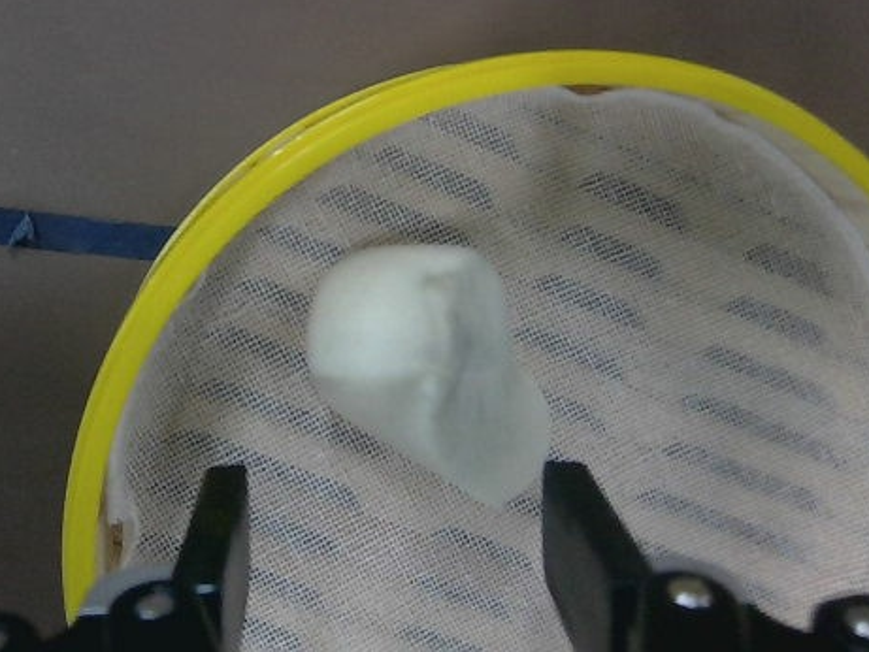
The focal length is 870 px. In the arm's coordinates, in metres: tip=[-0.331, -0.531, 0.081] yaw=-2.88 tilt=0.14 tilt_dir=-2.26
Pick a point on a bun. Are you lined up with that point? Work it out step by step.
Bun: at (426, 370)
Going straight down, the gripper lands at: (350, 426)
Offset right in the image ≈ 0.017 m
Offset up in the image ≈ 0.015 m
Image right, in the arm's axes = (cos(yaw), sin(yaw)) = (cos(-2.88), sin(-2.88)) = (-0.966, -0.259)
Image up, in the arm's axes = (-sin(yaw), cos(yaw)) = (0.259, -0.966)
Move = offset right · image right + offset up · image up = 0.017 · (-0.966, -0.259) + 0.015 · (0.259, -0.966) = (-0.013, -0.019) m
Goal = tip + move = (-0.331, -0.531) + (-0.013, -0.019) = (-0.344, -0.550) m
Distance to move = √((-0.013)² + (-0.019)²) = 0.023 m
Lined up (within 0.02 m)? 0.023 ≥ 0.02, so no
